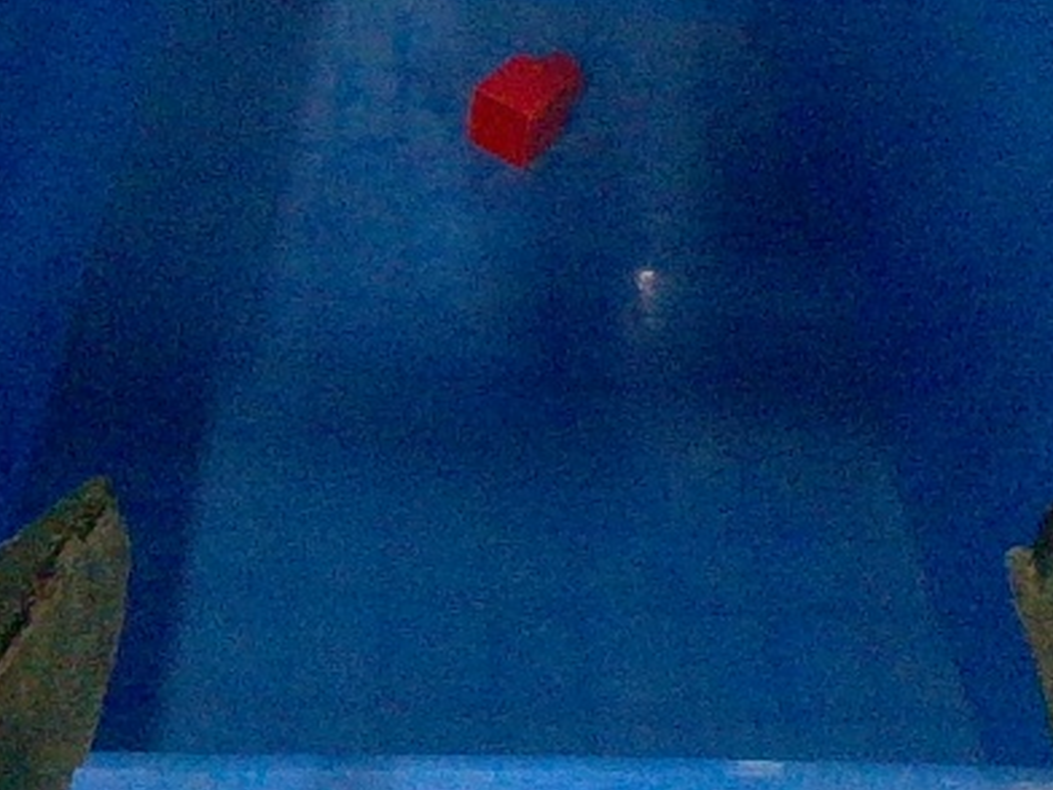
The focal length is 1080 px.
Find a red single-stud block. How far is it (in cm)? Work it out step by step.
Position in the image: (522, 106)
Endpoints: (496, 153), (544, 57)
Apparent size = √((544 - 496)² + (153 - 57)²) = 107 px
Physical size ≈ 5.2 cm
Depth = focal length · physical size / apparent size = 1080 · 5.2 / 107 = 52.5 cm
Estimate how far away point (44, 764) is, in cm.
8.4
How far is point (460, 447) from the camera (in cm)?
39.4
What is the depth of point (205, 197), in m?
0.46
